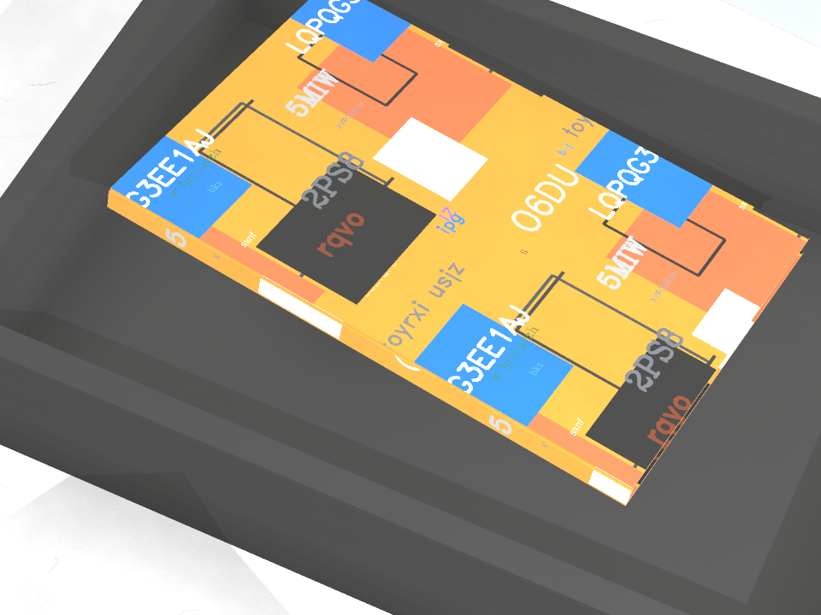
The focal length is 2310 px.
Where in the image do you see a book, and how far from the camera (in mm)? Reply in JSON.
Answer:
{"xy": [467, 236], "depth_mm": 917}

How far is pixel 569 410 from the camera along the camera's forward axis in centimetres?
86.7

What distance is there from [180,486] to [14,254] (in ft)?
0.387

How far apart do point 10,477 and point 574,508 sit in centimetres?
23.0

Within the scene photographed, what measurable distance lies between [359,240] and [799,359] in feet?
0.669

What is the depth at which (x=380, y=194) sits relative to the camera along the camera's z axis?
3.033 feet

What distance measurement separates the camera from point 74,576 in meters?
0.919

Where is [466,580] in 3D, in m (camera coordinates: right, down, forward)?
(0.021, 0.102, 0.860)

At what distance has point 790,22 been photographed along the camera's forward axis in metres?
2.111

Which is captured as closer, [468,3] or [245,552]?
[245,552]

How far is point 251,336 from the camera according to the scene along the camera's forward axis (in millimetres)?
981

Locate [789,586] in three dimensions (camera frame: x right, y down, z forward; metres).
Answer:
(0.151, 0.111, 0.918)

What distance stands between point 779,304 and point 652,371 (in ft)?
0.424

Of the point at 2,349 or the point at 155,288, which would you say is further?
the point at 155,288

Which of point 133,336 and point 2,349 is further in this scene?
point 133,336

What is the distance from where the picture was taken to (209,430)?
870 mm

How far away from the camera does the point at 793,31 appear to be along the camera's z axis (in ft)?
6.908

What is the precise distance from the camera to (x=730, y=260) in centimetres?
93.1
